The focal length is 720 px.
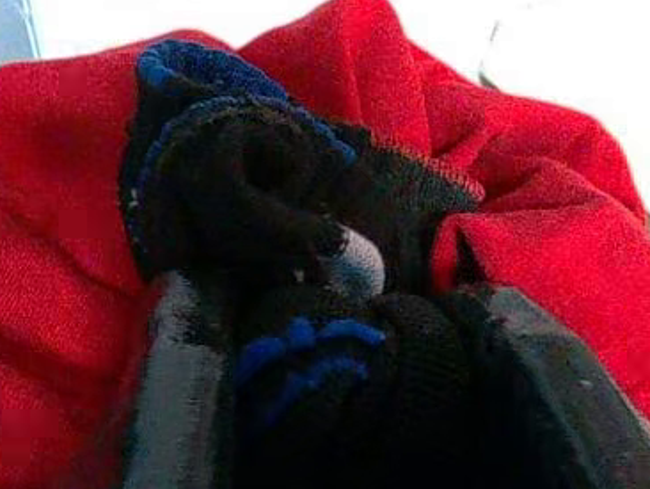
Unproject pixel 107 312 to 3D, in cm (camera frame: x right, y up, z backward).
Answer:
(-3.1, -1.0, -10.1)

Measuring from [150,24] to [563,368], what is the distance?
0.22 metres

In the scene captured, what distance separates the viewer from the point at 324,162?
92mm

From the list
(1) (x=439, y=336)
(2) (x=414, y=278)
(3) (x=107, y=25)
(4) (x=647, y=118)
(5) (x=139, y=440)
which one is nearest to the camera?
(5) (x=139, y=440)

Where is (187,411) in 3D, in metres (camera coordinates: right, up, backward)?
(-0.013, -0.015, -0.064)

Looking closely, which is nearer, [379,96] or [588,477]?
[588,477]

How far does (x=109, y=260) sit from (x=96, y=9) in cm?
16.4

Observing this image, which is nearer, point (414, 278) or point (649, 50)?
point (414, 278)

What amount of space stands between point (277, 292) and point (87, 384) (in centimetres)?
3.2

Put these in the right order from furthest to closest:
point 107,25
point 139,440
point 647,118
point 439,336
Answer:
1. point 647,118
2. point 107,25
3. point 439,336
4. point 139,440

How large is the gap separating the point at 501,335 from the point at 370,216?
25 mm

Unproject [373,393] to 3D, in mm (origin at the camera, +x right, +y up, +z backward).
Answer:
(5, -16, -77)

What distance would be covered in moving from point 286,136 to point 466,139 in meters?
0.05

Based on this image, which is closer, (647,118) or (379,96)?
(379,96)

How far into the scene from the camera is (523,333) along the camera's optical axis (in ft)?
0.26

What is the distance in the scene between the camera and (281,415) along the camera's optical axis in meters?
0.07

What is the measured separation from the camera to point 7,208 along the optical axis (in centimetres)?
10.4

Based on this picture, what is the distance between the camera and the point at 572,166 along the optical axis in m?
0.14

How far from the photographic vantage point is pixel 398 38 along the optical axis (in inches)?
4.97

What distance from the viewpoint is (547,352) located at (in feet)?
0.24

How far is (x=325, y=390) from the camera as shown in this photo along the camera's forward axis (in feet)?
0.25

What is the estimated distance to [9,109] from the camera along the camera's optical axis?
4.49 inches

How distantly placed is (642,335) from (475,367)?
0.04 m
